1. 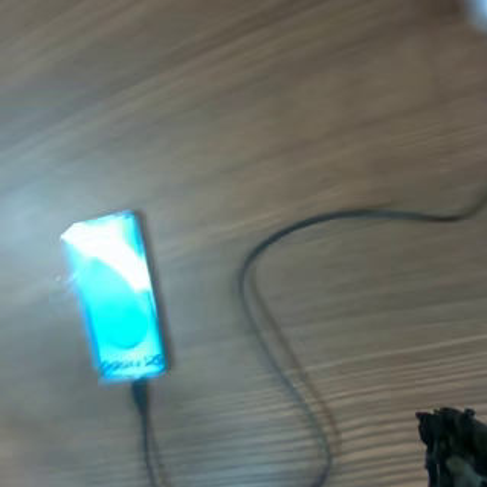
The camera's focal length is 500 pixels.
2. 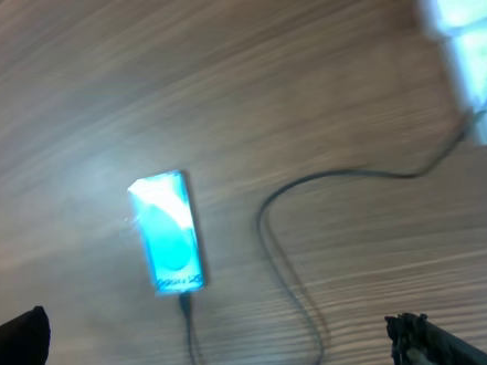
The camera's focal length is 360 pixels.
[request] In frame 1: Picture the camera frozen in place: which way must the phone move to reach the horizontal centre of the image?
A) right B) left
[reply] A
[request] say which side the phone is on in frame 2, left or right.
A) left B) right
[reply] A
